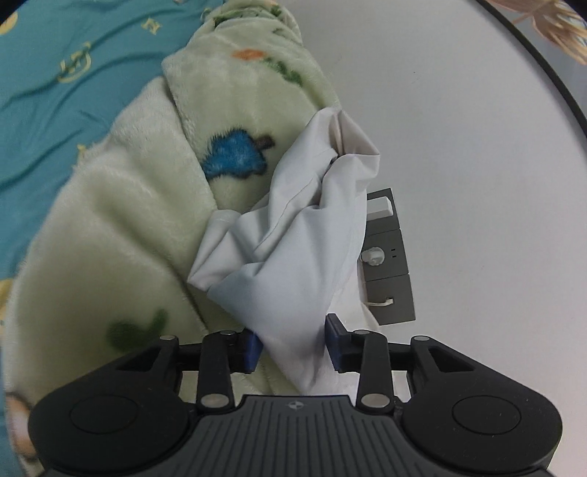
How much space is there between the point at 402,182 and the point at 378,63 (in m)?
0.38

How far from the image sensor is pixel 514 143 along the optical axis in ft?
1.44

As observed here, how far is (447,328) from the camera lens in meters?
0.51

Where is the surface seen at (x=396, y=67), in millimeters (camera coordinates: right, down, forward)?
(272, -514, 582)

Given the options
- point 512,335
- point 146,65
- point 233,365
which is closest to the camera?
point 233,365

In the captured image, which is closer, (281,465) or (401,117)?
(281,465)

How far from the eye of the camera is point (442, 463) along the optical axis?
3.7cm

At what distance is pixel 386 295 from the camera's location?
1.791 feet

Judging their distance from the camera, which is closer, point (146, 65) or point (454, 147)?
point (146, 65)

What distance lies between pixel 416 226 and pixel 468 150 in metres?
0.22

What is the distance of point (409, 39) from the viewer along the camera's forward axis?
562 mm

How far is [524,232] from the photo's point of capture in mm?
436

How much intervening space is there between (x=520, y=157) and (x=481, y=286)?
310mm

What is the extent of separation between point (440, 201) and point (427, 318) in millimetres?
253

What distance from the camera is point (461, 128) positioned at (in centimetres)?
50.3

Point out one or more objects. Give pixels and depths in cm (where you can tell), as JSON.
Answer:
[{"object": "teal patterned bedsheet", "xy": [55, 92]}, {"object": "grey wall socket panel", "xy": [389, 264], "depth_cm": 55.2}, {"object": "crumpled white garment", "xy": [294, 239]}, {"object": "pale green fleece blanket", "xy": [128, 220]}, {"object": "white wall", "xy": [459, 147], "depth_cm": 50.7}]

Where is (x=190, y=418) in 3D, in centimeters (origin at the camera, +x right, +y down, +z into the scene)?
(-2.5, 3.9, 5.4)

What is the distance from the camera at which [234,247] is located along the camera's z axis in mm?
135
